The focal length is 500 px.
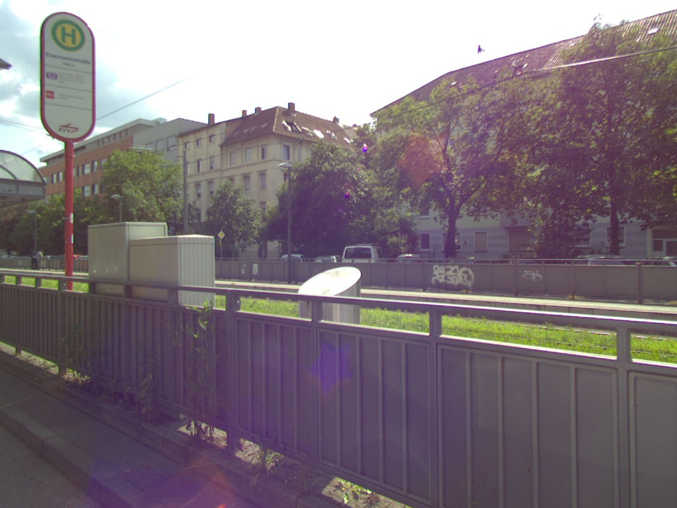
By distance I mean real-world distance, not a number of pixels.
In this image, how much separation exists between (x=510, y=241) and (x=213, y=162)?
4160 cm

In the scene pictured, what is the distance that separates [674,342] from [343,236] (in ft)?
83.2

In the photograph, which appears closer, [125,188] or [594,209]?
[594,209]

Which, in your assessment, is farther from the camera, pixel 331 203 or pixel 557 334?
pixel 331 203

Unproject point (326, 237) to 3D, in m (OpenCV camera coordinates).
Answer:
(-0.88, -1.23, 37.31)

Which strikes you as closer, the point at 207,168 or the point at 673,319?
the point at 673,319

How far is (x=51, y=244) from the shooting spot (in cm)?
6532

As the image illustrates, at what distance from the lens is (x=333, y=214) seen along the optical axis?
32923mm

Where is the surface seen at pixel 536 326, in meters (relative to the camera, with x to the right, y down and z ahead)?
(3.83, 1.36, 9.90)

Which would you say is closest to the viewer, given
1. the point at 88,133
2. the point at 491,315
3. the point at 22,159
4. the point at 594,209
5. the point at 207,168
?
the point at 88,133

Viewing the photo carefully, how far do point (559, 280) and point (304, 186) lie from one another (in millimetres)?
22485

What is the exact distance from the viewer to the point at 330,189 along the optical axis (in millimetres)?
32126

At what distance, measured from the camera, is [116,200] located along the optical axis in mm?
46456

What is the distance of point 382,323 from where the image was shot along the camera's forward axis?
32.9 feet

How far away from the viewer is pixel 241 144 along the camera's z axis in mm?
62713

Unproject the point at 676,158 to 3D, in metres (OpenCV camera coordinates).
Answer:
(13.44, -3.69, 20.37)

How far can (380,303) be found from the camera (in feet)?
44.2

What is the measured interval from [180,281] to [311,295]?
11.7m

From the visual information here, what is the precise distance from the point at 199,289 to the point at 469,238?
40.5 metres

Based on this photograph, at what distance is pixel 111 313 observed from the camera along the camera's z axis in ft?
41.5

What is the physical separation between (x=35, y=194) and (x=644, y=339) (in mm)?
11233

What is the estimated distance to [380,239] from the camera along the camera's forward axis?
3240cm

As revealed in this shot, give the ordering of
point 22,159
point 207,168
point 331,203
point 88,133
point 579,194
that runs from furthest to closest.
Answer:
point 207,168 → point 331,203 → point 579,194 → point 22,159 → point 88,133
